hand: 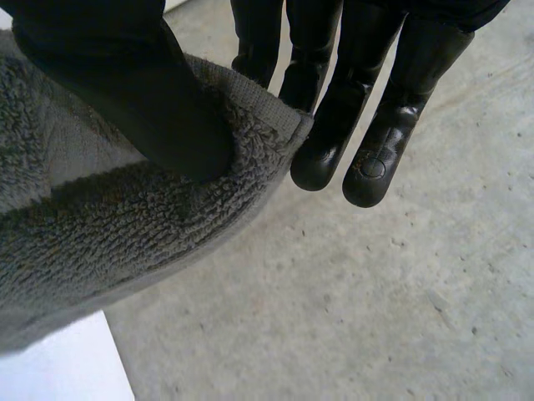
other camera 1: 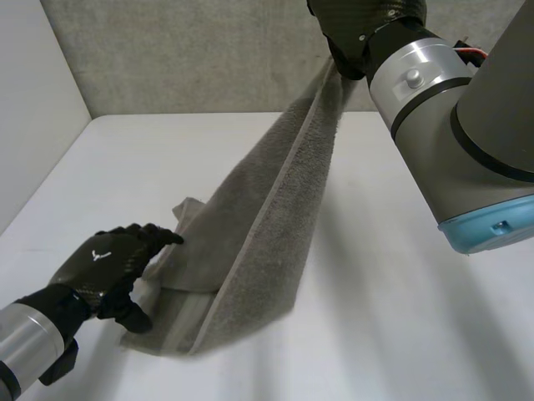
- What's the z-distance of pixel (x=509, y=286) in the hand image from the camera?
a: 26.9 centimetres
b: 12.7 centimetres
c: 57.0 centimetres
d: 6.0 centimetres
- c
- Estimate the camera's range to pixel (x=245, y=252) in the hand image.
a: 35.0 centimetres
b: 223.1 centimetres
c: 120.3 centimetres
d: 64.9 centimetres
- d
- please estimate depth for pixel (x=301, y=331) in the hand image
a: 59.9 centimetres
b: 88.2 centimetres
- a
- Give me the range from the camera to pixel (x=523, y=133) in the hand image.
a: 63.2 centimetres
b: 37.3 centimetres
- a
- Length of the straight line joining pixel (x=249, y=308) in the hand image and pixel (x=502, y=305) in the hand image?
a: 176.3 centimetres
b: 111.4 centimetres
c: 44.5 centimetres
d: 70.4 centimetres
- c
